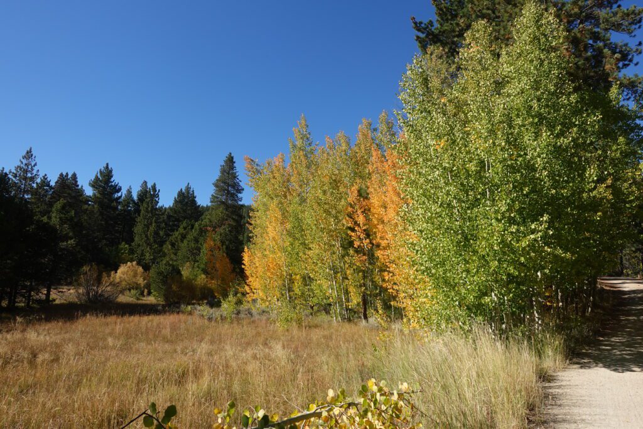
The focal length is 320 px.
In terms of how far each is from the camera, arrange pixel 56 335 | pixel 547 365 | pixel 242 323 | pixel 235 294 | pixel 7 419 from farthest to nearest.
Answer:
pixel 235 294 → pixel 242 323 → pixel 56 335 → pixel 547 365 → pixel 7 419

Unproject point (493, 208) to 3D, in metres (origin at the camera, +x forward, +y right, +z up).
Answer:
(6.97, 3.73, 0.14)

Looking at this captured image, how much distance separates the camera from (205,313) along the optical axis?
20891 mm

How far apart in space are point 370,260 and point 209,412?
45.9 feet

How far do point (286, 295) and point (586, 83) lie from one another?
20277mm

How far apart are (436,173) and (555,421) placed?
5313 millimetres

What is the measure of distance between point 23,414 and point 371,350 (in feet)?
23.5

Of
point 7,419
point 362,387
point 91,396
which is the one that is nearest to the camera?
point 362,387

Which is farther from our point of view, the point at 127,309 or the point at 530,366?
the point at 127,309

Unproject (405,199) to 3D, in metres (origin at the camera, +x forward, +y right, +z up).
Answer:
(13.61, 3.55, 0.64)

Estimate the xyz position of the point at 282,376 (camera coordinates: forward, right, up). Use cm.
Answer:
(664, -81, -335)

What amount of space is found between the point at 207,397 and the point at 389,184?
10967mm

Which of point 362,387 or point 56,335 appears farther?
point 56,335

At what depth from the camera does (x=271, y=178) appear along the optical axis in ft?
90.6

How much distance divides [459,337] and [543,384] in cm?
161

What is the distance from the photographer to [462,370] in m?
5.24

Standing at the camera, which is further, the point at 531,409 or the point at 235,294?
the point at 235,294

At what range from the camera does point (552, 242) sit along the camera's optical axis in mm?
7711

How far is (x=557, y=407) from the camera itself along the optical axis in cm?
477

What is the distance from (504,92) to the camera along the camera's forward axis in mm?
10625

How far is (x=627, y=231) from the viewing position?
12102 mm

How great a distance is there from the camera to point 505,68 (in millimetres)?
11531

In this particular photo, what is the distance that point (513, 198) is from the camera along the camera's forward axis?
7.10 meters
